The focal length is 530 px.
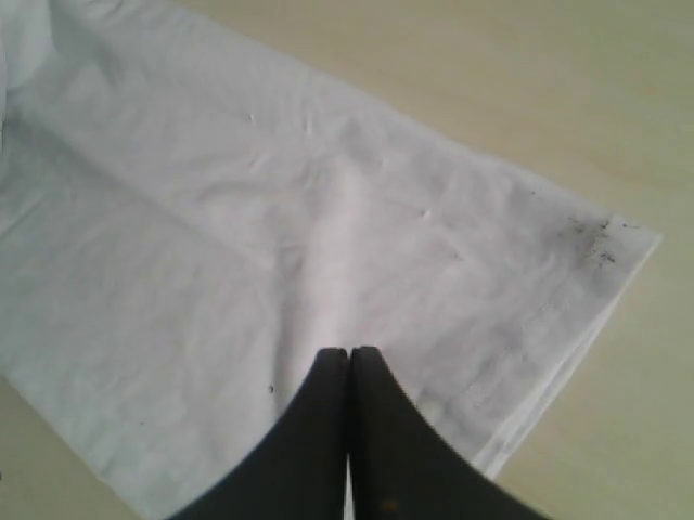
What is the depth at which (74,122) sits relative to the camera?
0.33 metres

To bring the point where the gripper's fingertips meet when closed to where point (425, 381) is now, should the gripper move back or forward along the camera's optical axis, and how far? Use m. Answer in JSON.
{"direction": "forward", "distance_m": 0.117}

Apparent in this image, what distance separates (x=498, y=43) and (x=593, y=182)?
90 mm

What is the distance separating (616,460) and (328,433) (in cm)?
18.2

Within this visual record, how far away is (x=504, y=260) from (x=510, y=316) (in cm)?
2.5

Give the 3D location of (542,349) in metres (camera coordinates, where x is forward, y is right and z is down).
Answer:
(0.233, 0.085, 0.047)

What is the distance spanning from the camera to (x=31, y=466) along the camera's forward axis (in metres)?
0.27

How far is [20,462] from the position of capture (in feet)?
0.90

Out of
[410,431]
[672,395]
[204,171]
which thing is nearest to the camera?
[410,431]

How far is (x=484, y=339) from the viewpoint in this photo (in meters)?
0.24

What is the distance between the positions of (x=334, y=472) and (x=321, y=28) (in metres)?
0.28

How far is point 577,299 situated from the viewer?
0.773ft

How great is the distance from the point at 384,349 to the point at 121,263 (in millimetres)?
146

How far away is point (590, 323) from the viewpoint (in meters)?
0.23

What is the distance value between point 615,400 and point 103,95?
0.32 m

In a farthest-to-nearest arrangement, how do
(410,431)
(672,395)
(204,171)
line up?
1. (204,171)
2. (672,395)
3. (410,431)

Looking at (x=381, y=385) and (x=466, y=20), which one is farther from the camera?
(x=466, y=20)

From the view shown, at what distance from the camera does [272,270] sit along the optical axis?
0.846ft

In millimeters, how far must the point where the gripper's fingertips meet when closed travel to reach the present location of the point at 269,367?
131

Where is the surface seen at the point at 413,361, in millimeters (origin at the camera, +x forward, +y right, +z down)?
(238, 30, 54)

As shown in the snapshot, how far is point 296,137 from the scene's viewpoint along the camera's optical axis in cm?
27.9

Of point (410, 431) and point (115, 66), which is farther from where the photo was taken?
point (115, 66)

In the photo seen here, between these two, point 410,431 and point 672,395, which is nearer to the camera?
point 410,431

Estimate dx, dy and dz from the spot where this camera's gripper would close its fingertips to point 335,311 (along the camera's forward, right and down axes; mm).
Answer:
(128, -6, -1)

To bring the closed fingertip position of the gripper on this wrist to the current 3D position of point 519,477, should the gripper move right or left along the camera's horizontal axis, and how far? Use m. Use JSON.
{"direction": "right", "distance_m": 0.070}

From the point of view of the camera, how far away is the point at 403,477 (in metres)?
0.07

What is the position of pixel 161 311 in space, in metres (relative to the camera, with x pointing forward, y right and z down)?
(0.271, -0.093, 0.036)
